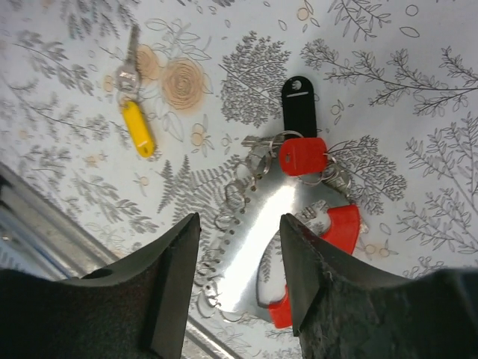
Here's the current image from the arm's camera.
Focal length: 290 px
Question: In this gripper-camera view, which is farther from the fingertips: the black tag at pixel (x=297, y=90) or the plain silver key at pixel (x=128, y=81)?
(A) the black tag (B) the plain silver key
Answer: B

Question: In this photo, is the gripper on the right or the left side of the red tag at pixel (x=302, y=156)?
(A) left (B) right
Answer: A

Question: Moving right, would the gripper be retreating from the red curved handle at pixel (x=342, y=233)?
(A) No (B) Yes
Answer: A

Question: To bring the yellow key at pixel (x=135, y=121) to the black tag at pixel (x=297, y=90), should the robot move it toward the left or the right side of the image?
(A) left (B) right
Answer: B

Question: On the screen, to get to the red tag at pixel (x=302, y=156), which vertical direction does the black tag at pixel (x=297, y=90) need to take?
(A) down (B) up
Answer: A

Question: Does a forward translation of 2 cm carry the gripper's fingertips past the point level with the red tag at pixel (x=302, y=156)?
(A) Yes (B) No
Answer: B

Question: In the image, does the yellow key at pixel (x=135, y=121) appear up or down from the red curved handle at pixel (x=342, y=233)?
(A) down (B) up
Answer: B

